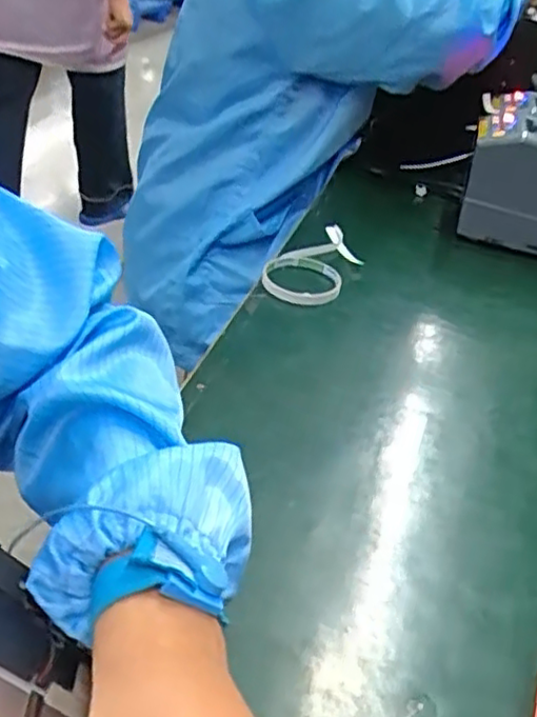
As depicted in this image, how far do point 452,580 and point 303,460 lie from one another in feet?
0.442

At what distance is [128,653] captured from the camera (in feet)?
0.820

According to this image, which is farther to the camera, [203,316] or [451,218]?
[203,316]

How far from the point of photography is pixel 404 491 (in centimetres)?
48.3

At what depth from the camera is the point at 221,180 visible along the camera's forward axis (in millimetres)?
1047

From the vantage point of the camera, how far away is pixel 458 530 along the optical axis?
468 mm

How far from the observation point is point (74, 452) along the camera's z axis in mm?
331

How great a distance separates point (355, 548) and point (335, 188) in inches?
29.12

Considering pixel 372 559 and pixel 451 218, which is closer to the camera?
pixel 372 559

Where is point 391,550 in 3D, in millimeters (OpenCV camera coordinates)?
(79, 124, 439)

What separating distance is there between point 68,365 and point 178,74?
0.851m

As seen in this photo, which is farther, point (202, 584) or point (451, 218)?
point (451, 218)

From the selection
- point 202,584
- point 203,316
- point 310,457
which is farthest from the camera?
point 203,316

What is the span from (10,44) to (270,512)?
2178 millimetres

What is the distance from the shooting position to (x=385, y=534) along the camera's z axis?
1.469 ft

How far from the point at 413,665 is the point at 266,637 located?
8.3cm

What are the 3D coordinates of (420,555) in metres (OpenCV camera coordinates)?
(0.099, 0.128, 0.441)

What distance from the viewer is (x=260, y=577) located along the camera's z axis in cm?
42.1

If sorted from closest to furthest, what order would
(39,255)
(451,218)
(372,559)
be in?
(39,255) < (372,559) < (451,218)

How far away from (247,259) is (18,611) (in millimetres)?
736

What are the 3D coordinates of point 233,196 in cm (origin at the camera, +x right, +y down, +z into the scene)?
(-5.3, -24.2, 102.9)

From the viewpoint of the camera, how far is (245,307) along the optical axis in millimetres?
663

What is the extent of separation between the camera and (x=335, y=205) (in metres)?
1.038
